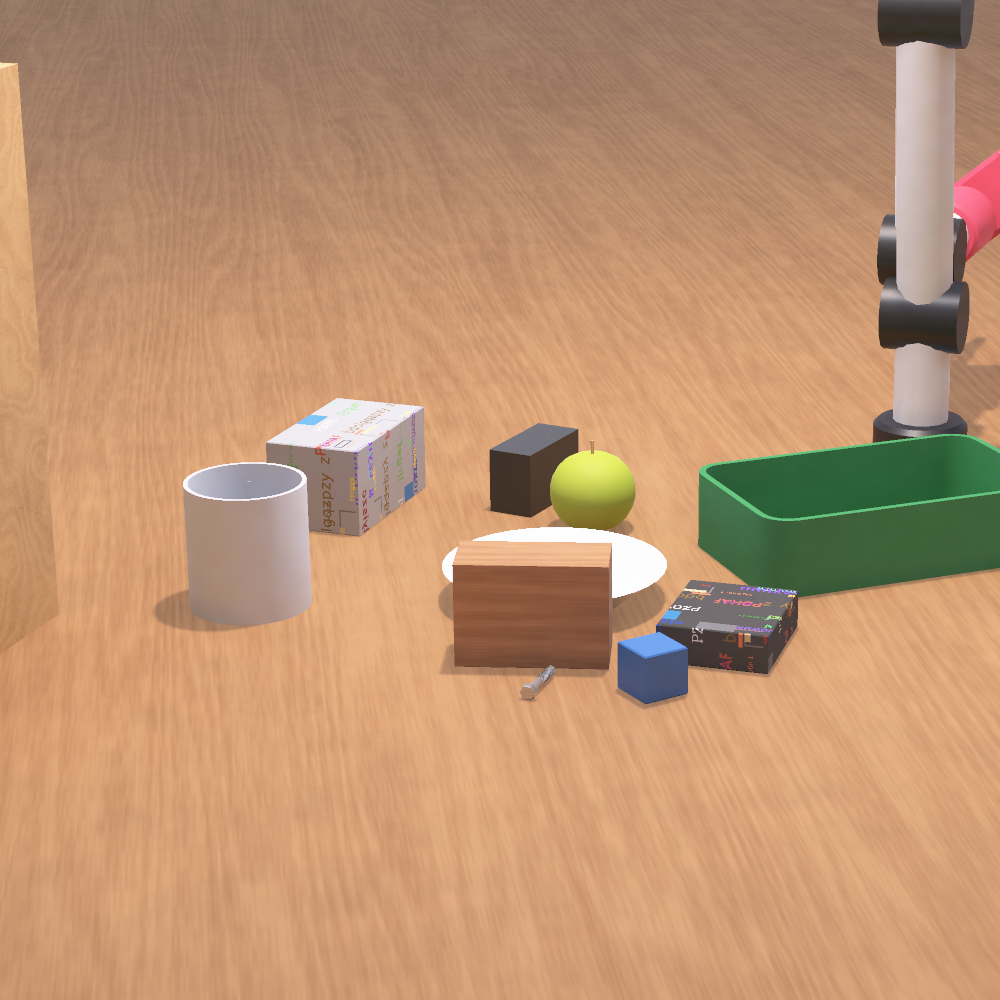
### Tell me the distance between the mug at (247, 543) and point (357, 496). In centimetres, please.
Around 19 cm

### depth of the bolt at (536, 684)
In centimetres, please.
Around 160 cm

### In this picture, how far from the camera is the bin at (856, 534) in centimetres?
Around 176 cm

